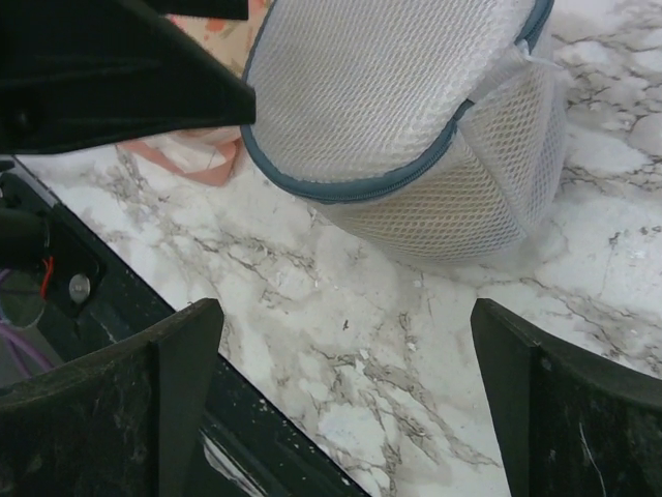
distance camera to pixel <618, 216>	269 millimeters
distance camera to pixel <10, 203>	524 millimeters
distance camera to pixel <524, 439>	99 millimeters
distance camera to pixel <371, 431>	332 millimeters
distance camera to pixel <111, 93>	151 millimeters
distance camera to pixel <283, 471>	362 millimeters
